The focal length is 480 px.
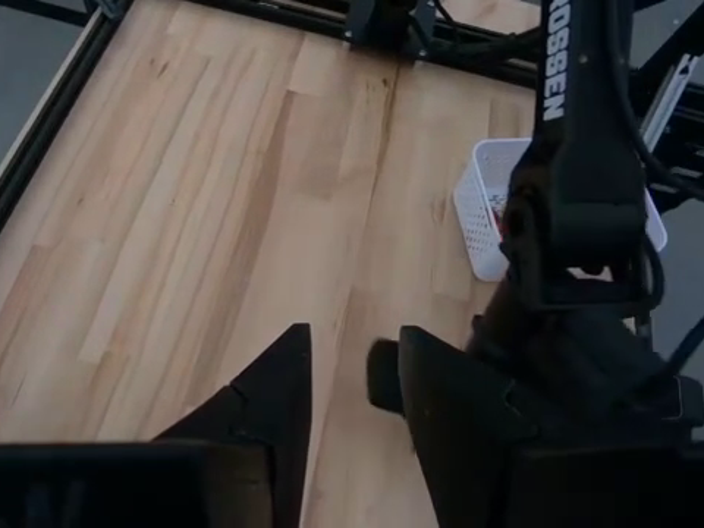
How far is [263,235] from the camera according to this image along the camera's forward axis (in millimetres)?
542

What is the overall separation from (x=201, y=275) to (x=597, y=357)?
1.251 ft

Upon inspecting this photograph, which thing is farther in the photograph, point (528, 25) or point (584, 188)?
point (528, 25)

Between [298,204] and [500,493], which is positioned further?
[298,204]

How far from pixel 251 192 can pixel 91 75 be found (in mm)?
272

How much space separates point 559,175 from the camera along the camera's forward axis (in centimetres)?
29.4

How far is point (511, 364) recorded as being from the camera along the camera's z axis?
1.151ft

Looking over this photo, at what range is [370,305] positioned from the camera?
0.531 meters

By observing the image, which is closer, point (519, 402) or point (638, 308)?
point (519, 402)

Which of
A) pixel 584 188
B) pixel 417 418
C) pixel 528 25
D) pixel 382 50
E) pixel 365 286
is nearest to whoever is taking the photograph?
pixel 417 418

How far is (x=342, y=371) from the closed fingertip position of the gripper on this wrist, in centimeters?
39.6

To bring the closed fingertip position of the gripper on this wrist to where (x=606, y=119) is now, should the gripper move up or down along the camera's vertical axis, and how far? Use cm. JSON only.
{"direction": "up", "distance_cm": 10.7}

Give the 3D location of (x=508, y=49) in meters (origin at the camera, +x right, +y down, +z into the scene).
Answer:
(0.215, -0.298, 0.678)

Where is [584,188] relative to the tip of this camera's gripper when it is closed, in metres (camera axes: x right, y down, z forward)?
(0.138, -0.065, 0.187)

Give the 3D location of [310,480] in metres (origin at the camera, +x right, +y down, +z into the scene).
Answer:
(-0.040, 0.206, 0.447)

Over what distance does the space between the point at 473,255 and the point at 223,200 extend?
29.9 cm

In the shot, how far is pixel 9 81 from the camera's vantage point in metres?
1.539

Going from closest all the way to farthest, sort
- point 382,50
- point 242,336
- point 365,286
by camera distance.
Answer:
point 242,336, point 365,286, point 382,50

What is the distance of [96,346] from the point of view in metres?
0.456

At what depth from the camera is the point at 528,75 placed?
714 mm

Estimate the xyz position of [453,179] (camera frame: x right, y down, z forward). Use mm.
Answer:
(130, -108, 625)

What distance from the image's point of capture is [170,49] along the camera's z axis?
0.632 metres

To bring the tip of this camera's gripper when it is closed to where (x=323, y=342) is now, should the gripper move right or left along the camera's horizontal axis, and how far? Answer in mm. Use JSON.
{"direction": "left", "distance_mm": 32}

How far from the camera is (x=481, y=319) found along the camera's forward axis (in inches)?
14.83

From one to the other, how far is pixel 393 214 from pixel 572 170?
0.991ft

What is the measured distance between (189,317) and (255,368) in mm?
436

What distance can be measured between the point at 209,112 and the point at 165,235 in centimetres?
18.4
